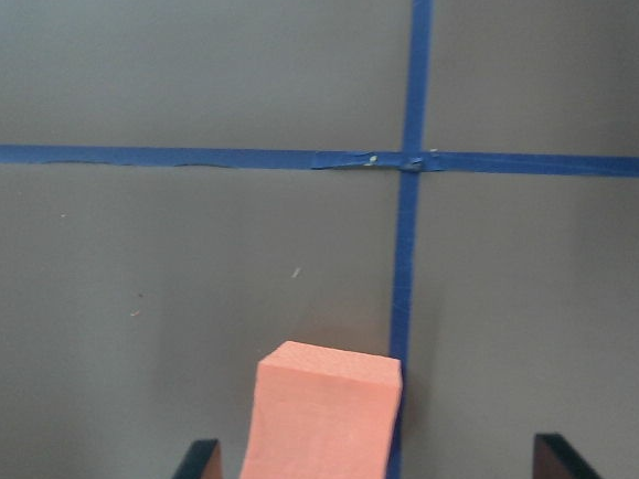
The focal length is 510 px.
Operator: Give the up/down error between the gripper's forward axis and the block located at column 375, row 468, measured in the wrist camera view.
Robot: 2.8 cm down
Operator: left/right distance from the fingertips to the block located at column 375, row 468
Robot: 0.4 cm to the right
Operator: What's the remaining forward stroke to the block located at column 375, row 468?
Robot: 4.3 cm
